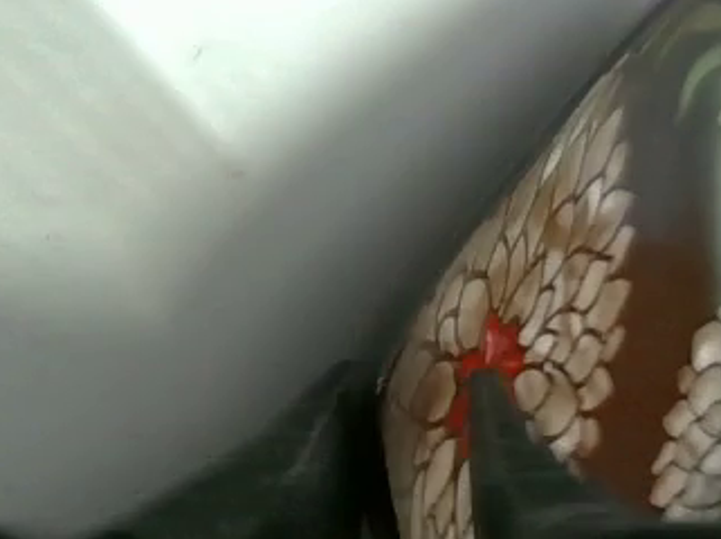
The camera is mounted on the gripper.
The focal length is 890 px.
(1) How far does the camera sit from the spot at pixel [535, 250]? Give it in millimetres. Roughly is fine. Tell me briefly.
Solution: It's about 163 mm away.
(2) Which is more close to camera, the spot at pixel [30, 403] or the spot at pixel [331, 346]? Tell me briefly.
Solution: The spot at pixel [30, 403] is closer.
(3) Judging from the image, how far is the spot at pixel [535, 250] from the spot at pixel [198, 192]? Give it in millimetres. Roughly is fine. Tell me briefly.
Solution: About 69 mm.
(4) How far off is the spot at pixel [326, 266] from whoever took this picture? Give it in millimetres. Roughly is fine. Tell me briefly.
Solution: About 140 mm.
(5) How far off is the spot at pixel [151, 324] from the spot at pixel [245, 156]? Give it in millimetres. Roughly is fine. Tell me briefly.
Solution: Just about 27 mm.
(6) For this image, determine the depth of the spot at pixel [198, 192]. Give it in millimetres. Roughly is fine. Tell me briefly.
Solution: It's about 120 mm away.
